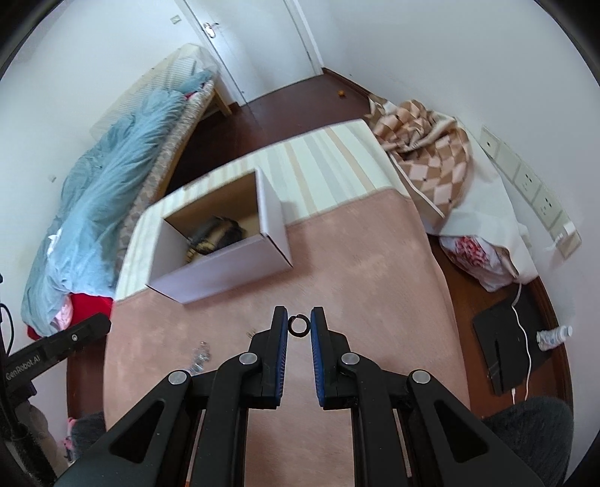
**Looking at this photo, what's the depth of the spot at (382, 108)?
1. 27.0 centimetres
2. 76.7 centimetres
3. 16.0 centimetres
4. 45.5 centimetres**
2

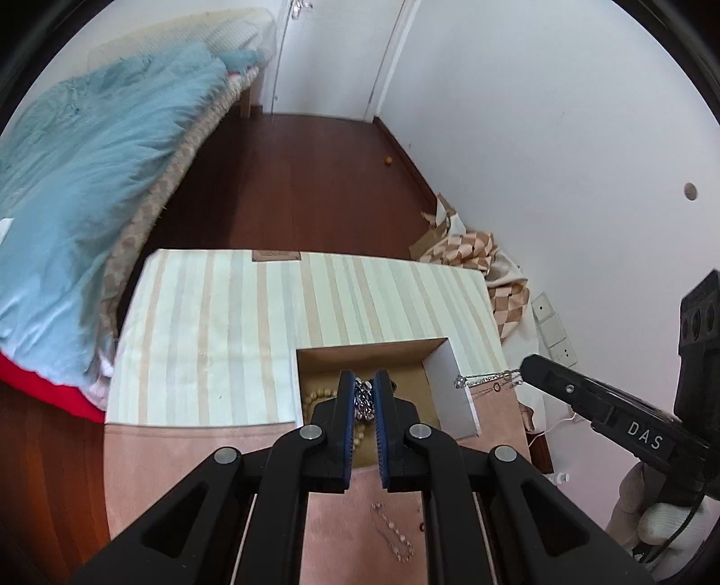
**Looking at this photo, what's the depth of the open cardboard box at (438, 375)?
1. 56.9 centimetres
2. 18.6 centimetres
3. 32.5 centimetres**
3

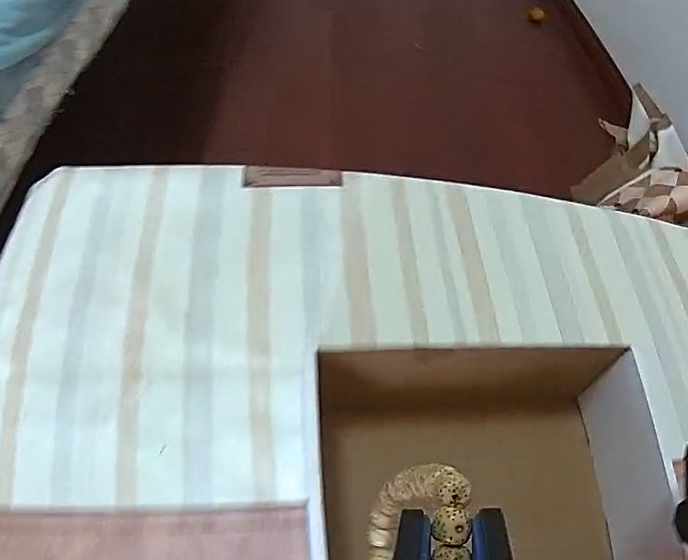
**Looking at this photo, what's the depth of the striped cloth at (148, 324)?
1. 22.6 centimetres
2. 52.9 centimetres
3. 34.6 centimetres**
3

